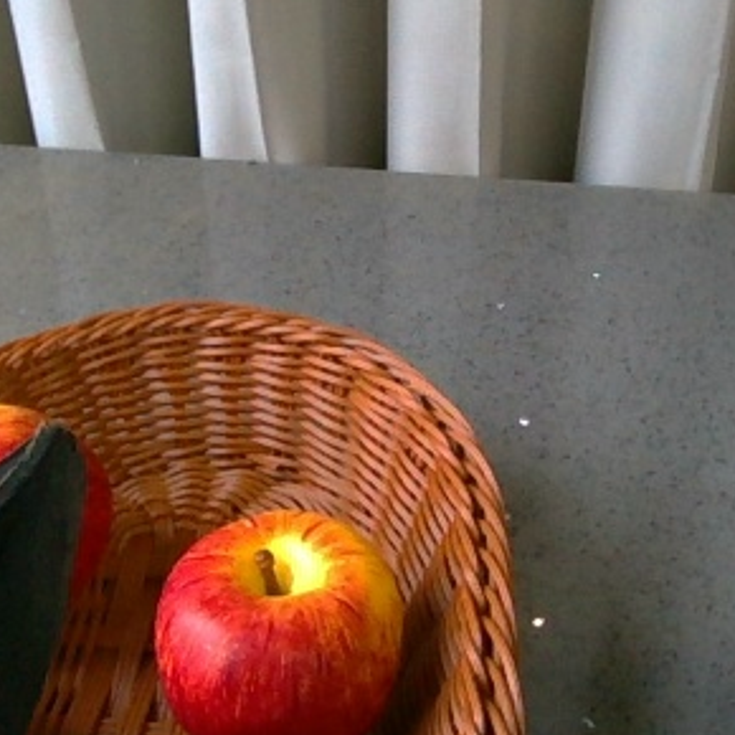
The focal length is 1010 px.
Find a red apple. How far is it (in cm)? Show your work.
Pixel: (282, 609)
Opposite edges: (155, 628), (399, 652)
Span in pixels = √((399 - 155)² + (652 - 628)²) = 245 px
Physical span ≈ 7.1 cm
Depth = focal length · physical span / span in pixels = 1010 · 7.1 / 245 = 29.3 cm
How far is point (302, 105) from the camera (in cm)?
68.1
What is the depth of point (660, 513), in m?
0.43
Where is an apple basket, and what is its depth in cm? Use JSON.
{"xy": [221, 411], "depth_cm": 43.1}
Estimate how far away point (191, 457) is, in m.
0.43
